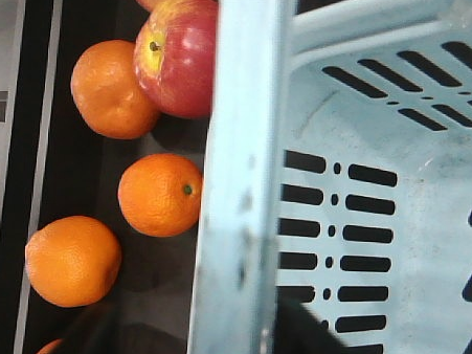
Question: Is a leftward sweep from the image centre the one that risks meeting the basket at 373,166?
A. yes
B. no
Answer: B

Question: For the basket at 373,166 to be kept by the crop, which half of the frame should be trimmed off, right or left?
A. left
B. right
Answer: A

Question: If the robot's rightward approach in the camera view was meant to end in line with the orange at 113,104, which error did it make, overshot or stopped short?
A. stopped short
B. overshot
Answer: B

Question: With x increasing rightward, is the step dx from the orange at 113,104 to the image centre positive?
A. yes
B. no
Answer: A

